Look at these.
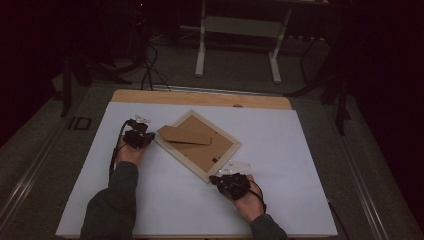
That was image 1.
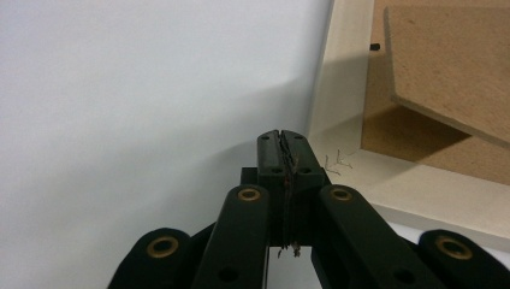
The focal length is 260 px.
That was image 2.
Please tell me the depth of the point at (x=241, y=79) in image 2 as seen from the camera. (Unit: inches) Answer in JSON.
{"result_in": 6.3}
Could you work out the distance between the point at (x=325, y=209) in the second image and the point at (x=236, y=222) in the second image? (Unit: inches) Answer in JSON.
{"result_in": 0.9}
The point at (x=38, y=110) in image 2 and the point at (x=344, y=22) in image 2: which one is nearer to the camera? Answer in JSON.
{"result": "point at (x=38, y=110) in image 2"}
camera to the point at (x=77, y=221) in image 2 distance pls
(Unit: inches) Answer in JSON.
{"result_in": 4.7}
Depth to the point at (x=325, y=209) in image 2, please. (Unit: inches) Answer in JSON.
{"result_in": 2.6}
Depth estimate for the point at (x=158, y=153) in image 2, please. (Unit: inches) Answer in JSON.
{"result_in": 5.4}
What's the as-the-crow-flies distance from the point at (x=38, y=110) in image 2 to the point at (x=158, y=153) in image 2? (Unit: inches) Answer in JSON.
{"result_in": 2.9}
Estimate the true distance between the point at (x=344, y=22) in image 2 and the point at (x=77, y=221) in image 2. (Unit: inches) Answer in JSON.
{"result_in": 7.7}
